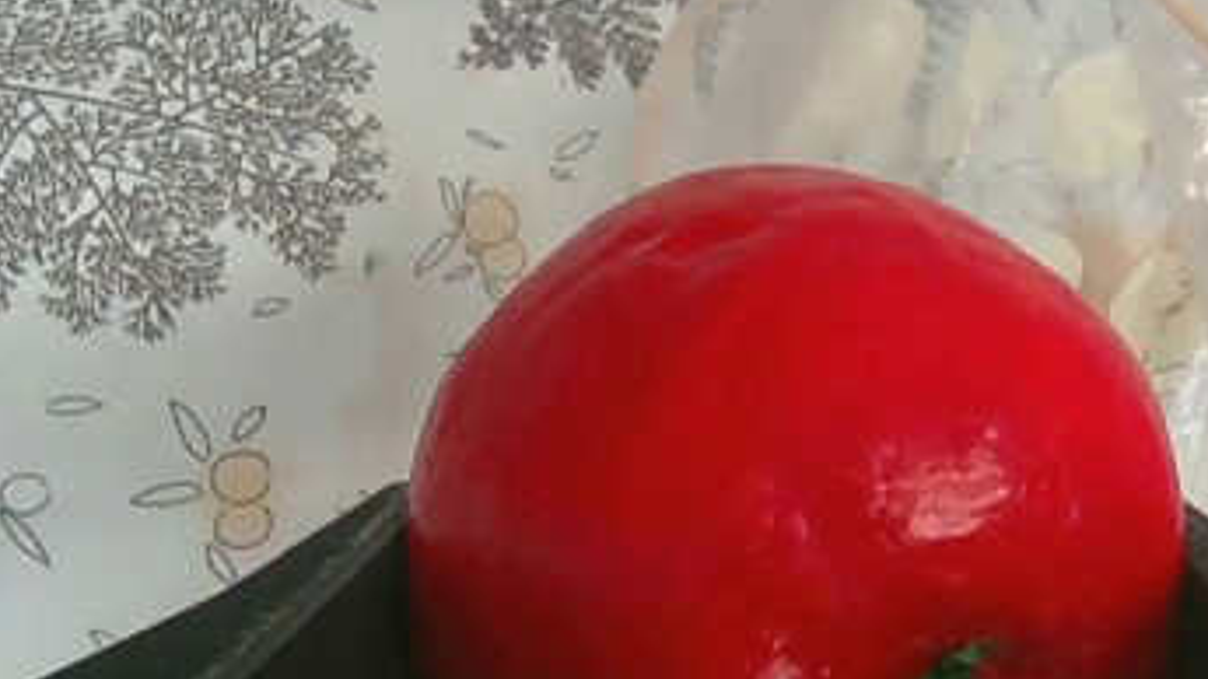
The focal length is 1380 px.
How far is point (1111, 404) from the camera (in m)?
0.118
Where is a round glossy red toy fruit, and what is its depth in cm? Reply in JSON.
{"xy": [796, 491], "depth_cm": 10.4}
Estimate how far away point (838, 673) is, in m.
0.104
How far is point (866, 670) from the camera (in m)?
0.104
